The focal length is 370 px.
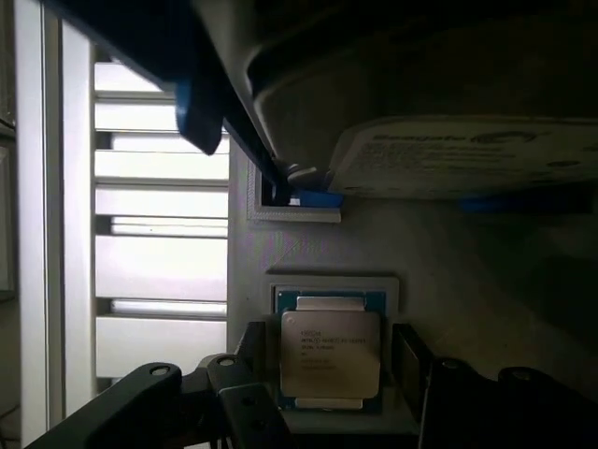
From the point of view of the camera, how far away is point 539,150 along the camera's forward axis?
0.061 metres

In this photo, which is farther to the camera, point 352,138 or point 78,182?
point 78,182

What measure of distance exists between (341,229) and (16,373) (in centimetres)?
17.8

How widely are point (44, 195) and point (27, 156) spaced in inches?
0.78

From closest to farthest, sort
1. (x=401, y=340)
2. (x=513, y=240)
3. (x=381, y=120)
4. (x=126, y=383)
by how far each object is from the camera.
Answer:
1. (x=381, y=120)
2. (x=126, y=383)
3. (x=401, y=340)
4. (x=513, y=240)

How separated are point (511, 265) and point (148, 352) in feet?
0.572

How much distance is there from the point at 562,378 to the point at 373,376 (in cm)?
8.9

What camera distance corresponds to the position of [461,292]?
164 mm

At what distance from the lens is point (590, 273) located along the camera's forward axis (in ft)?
0.528

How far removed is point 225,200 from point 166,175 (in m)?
0.031

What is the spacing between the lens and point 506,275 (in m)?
0.163

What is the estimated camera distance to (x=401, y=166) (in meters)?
0.078

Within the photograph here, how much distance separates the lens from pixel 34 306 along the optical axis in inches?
6.92

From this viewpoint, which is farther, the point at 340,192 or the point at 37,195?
the point at 37,195

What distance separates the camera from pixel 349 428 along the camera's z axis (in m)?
0.163

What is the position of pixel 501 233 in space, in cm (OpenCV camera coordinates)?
(9.0, 0.2, 16.3)

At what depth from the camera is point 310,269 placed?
16.5 centimetres

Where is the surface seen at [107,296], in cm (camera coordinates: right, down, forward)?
(-9.2, 3.3, 17.7)

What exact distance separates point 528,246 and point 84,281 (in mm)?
207

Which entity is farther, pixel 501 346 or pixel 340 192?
pixel 501 346

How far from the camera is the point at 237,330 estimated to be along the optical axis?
0.168 m

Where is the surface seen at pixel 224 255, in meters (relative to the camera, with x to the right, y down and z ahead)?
(-0.035, 0.013, 0.174)

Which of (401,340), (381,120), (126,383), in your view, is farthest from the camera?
(401,340)
